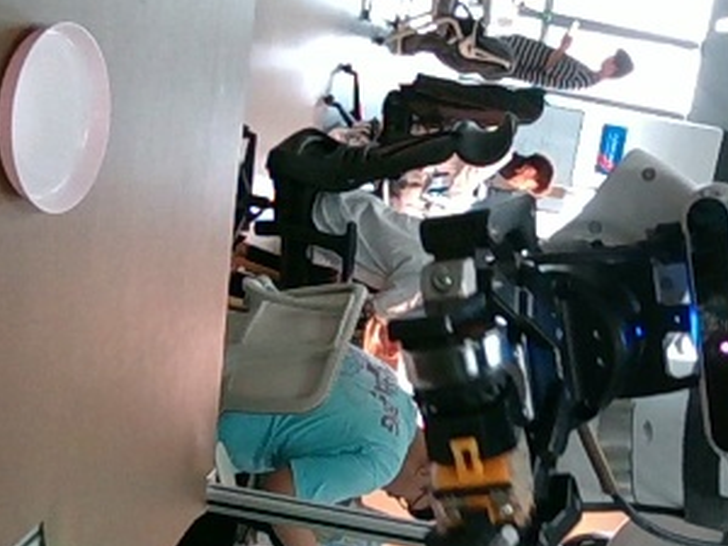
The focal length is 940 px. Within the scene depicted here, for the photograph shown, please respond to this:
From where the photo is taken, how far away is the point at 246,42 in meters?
1.542

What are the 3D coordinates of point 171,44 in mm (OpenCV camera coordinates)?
(-235, -284, 1262)

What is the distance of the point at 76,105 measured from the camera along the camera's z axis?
3.355 ft

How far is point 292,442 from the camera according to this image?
7.245ft

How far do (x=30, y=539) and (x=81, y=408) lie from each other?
159 millimetres

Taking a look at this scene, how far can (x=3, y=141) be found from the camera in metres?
0.917

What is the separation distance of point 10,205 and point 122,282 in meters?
0.285

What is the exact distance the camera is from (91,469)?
1.219 m

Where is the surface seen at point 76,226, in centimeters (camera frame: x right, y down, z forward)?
(-30.4, -4.7, 108.9)

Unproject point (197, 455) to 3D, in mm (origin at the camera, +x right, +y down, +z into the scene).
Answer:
(-273, 308, 1634)

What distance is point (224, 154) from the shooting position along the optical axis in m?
1.523

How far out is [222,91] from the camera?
146.8 cm

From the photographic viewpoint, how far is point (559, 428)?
1.473ft

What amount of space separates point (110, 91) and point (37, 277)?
230 mm

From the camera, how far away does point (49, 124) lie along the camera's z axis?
97.7cm

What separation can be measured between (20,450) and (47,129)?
333mm
